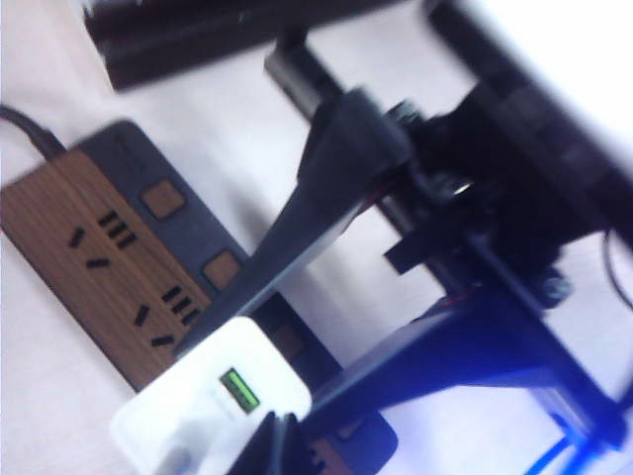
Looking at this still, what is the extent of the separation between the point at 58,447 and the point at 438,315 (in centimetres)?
17.5

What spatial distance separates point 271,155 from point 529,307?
16.2 cm

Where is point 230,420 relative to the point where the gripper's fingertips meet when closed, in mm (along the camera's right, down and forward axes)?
(-15, 8, 20)

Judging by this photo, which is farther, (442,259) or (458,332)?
(442,259)

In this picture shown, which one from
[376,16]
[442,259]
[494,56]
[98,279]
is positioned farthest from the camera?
[376,16]

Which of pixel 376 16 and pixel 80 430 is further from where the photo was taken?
pixel 376 16

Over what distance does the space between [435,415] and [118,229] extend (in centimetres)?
18.4

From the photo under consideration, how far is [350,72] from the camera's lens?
0.27 metres

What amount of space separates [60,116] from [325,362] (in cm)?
17.8

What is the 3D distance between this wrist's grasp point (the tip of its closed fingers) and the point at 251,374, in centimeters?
2.6

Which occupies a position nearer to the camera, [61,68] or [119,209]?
[119,209]

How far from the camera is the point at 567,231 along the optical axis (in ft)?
0.43

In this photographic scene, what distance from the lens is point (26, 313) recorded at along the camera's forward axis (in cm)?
20.4

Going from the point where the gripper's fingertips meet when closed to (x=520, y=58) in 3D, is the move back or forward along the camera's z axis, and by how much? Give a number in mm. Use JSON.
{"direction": "back", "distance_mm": 23}

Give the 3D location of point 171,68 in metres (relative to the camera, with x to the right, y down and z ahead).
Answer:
(-0.080, -0.089, 0.236)

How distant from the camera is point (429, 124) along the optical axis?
14.4 cm

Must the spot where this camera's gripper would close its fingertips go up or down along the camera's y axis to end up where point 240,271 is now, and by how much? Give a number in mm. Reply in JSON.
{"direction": "up", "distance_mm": 28}

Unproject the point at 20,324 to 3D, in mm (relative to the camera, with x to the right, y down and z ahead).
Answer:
(-137, 38, 202)

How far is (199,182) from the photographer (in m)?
0.23

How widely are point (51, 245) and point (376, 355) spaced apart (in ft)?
0.46

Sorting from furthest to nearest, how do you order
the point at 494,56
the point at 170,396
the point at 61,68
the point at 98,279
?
the point at 61,68 > the point at 98,279 > the point at 170,396 > the point at 494,56

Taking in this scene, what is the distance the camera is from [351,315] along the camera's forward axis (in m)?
0.24

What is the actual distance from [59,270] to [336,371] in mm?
125

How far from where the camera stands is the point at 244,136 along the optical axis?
9.71 inches

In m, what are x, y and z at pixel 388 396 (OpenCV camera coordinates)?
(0.017, 0.043, 0.123)

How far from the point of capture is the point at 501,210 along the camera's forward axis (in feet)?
0.46

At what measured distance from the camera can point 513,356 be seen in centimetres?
12.3
